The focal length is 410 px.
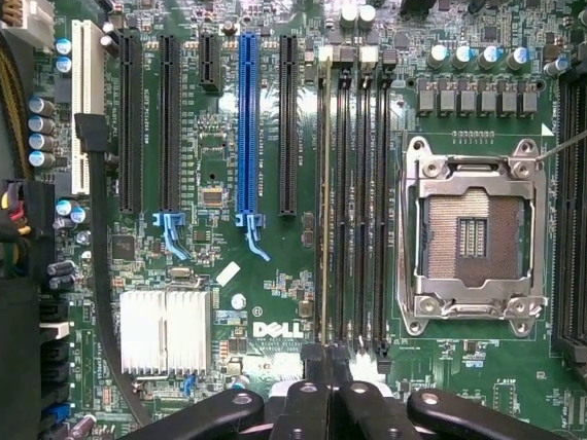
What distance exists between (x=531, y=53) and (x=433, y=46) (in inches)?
2.02

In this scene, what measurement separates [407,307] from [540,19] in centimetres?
16.4

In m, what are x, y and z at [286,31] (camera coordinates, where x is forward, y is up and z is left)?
(0.212, 0.098, 0.003)

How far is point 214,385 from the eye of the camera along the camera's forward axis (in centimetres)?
21.2

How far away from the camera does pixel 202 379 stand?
0.693 ft

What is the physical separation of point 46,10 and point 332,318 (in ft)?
0.702

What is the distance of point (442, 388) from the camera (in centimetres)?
20.8

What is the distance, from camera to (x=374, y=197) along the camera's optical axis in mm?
208

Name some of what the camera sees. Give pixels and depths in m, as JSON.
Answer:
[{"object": "white latches", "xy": [326, 55], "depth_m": 0.192}, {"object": "empty processor socket", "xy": [477, 231], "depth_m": 0.205}]

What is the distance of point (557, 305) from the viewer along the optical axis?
202 mm

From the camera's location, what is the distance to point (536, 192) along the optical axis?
204 millimetres

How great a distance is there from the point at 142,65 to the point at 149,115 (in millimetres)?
27

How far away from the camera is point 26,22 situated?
7.64 inches

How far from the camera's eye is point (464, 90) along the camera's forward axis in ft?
0.662

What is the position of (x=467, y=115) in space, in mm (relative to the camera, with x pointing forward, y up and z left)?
(207, 54, -89)
